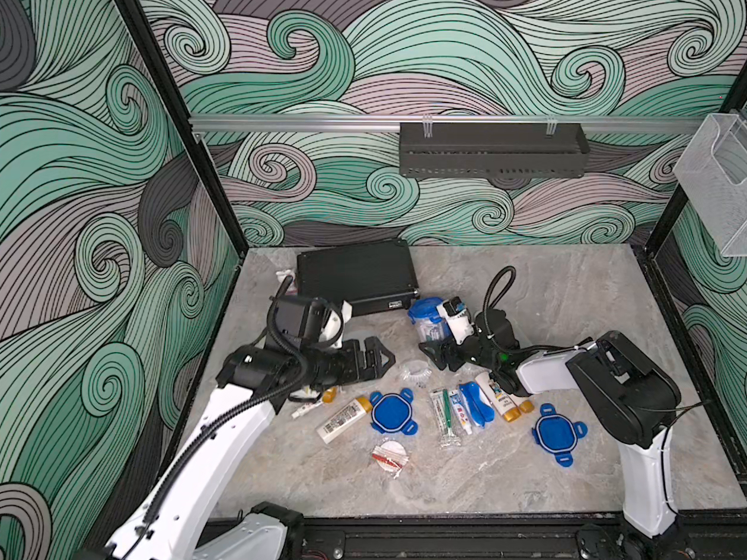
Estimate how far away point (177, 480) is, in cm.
42.4
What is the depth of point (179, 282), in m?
0.975
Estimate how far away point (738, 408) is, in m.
0.941
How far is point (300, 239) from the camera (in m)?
1.255
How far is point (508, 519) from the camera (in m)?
0.815
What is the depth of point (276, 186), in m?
1.125
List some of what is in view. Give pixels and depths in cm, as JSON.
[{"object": "white tube orange cap", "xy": [362, 406], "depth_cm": 91.0}, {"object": "round red white packet", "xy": [390, 456], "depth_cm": 85.9}, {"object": "blue toothbrush packet", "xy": [479, 410], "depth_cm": 92.1}]
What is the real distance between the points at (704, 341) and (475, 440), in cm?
63.4
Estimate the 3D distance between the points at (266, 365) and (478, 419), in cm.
52.2
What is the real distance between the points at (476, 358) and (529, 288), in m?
0.358
